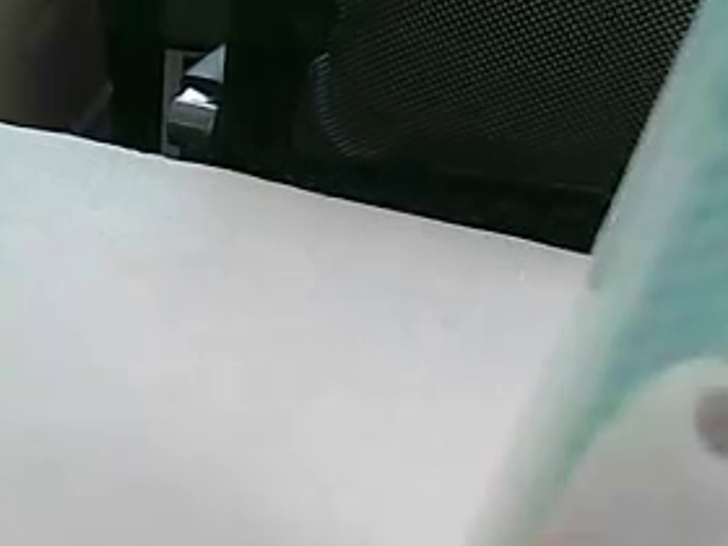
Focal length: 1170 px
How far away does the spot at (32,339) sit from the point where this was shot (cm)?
The camera is 36.5 centimetres from the spot at (32,339).

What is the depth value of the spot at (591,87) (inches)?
Its depth is about 24.6 inches.

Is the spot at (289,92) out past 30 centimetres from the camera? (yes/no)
yes

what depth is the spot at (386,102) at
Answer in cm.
It's 66.7 centimetres away.

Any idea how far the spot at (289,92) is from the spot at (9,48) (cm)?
I get 59.5 centimetres.

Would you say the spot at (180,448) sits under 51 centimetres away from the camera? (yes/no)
yes

